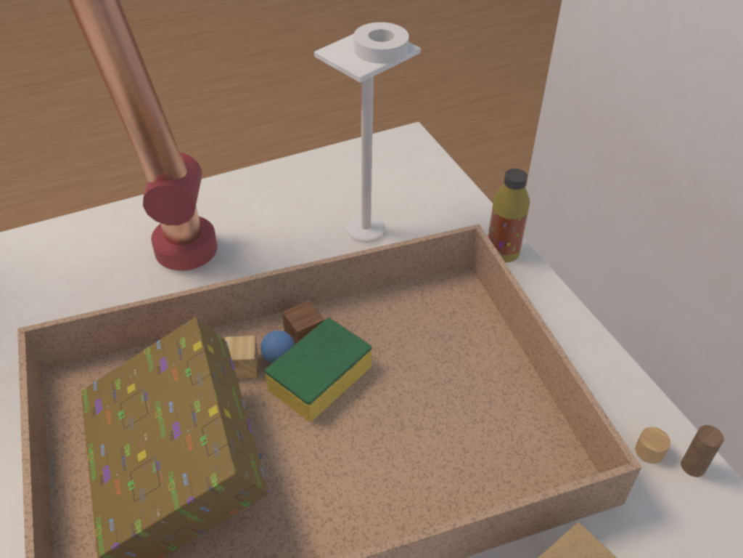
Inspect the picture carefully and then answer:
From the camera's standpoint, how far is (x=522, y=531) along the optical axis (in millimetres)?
812

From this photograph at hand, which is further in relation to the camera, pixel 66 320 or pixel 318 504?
pixel 66 320

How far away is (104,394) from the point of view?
863 mm

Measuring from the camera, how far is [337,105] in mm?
3091

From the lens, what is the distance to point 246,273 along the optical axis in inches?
43.31

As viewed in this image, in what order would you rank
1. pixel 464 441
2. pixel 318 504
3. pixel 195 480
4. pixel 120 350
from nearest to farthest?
pixel 195 480
pixel 318 504
pixel 464 441
pixel 120 350

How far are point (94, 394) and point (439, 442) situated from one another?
0.39 metres

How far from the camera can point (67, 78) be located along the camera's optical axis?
321.2cm

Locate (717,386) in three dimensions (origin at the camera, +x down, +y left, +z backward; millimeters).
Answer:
(177, -569, -1281)

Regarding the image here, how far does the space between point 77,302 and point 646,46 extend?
0.92m

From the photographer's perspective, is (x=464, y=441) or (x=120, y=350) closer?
(x=464, y=441)

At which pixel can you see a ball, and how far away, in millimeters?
[276,345], 953 millimeters

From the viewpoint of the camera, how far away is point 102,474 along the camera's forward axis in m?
0.80

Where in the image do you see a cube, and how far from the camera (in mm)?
(244, 355), 943 mm

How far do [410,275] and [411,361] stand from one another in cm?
14.3

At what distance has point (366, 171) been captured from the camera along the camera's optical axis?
1080 millimetres

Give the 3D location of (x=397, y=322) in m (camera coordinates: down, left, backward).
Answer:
(0.058, -0.034, -1.034)

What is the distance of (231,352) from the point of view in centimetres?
94.7

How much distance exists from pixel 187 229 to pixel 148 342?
0.17 m
